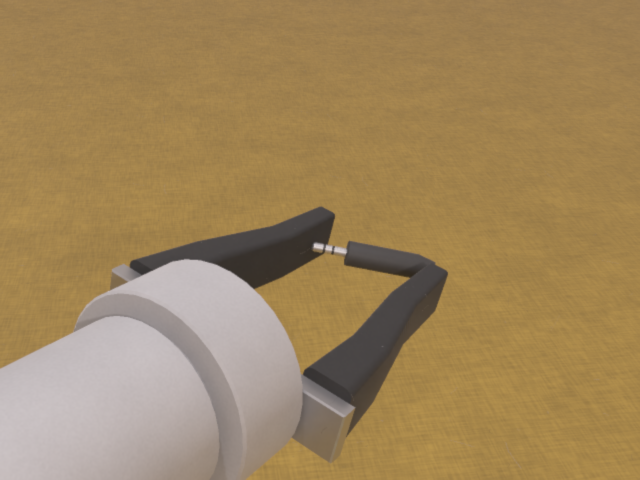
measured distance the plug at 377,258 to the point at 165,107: 853mm
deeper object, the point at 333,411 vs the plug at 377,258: the plug at 377,258
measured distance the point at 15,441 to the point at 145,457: 30mm
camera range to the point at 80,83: 1194mm
